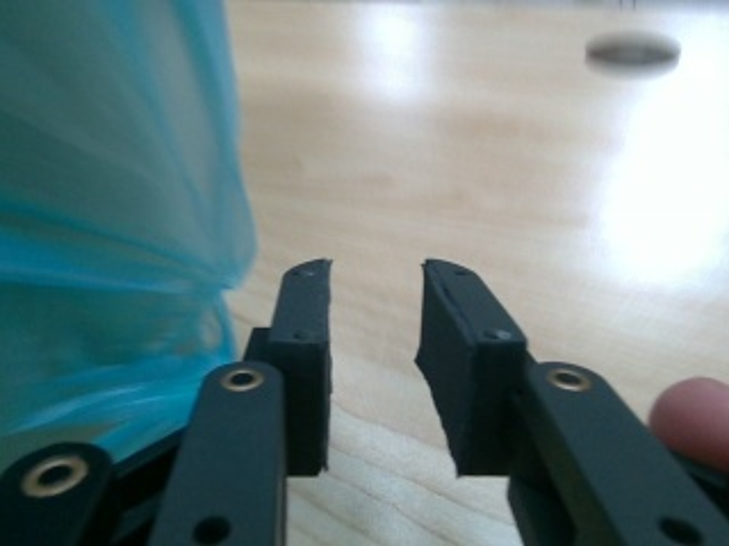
Input: The surface at <641, 39> — depth?
A) 21.0cm
B) 31.5cm
C) 47.2cm
Output: B)
Input: Which of the surface at <399, 32> and the surface at <418, 522> is at the greater distance from the camera?
A) the surface at <399, 32>
B) the surface at <418, 522>
Output: A)
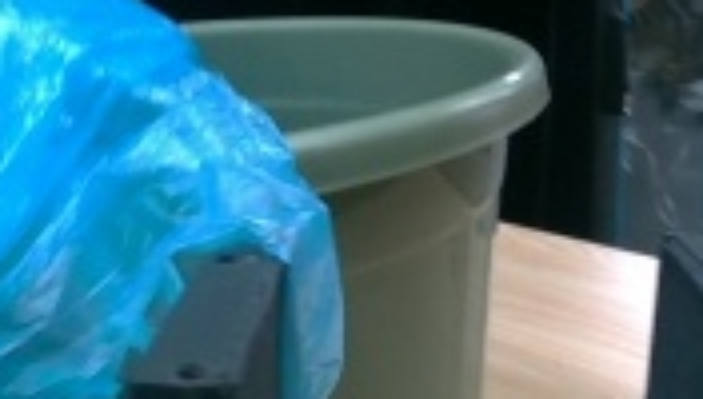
Input: The surface at <481, 65> — depth?
A) 24.4cm
B) 14.1cm
C) 42.3cm
D) 73.2cm
Output: A)
Input: Which of the surface at <377, 361> and the surface at <505, 317> is at the greater distance from the camera?
A) the surface at <377, 361>
B) the surface at <505, 317>
Output: B)
